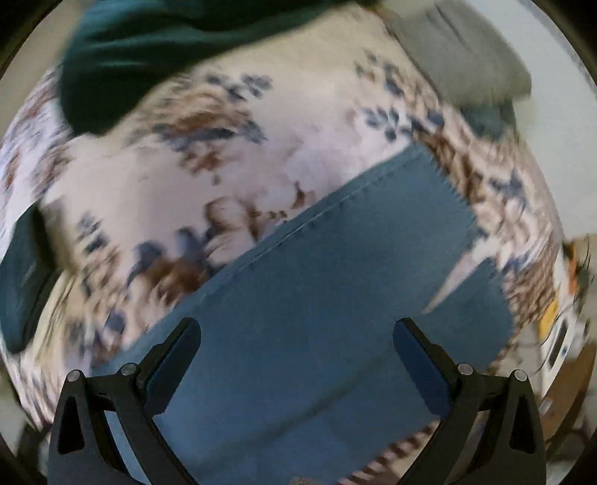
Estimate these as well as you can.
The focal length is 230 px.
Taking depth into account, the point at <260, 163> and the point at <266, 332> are 193 millimeters apart.
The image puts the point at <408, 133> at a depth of 269 millimeters.
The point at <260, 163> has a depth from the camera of 259 millimeters.
